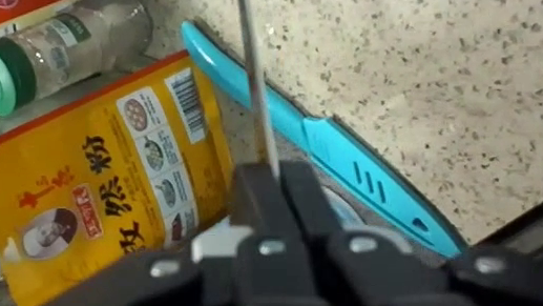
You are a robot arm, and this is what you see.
(1) dist the worktop @ (523, 7) to the spot at pixel (519, 292)?
(a) 2236 millimetres
(b) 247 millimetres
(c) 514 millimetres
(d) 1072 millimetres
Solution: b
(2) How far back from the lens is the worktop @ (523, 7)?
(a) 163 millimetres
(b) 345 millimetres
Solution: b
(3) What's the z-distance of the spot at pixel (65, 46) from the camera?
(a) 424 millimetres
(b) 284 millimetres
Solution: a
(4) How far is the spot at pixel (448, 57) from where the picture was taken?
(a) 173 millimetres
(b) 373 millimetres
Solution: b
(5) Can you tell how far the spot at pixel (77, 130) is from the camera?
(a) 403 millimetres
(b) 623 millimetres
Solution: a
(6) Which of the spot at pixel (220, 107) and the spot at pixel (409, 104) is at the front, depth-wise?
(a) the spot at pixel (409, 104)
(b) the spot at pixel (220, 107)
Solution: a
(7) What's the distance from my viewpoint to the spot at pixel (519, 292)?
(a) 122 millimetres
(b) 64 millimetres
Solution: a
(8) How far off is the spot at pixel (82, 38) from whoever took this picture?
(a) 434 millimetres
(b) 41 millimetres
(c) 197 millimetres
(d) 90 millimetres
Solution: a
